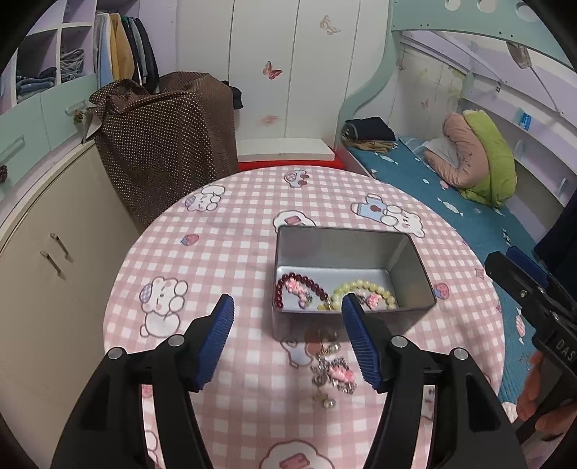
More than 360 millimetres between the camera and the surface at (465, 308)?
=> no
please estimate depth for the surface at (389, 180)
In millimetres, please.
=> 1063 millimetres
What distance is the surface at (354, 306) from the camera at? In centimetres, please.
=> 10.4 centimetres
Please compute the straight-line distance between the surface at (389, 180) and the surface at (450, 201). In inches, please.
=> 15.6 inches
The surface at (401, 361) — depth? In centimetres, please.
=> 6.3 centimetres
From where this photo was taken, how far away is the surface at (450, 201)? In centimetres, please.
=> 100.3 centimetres
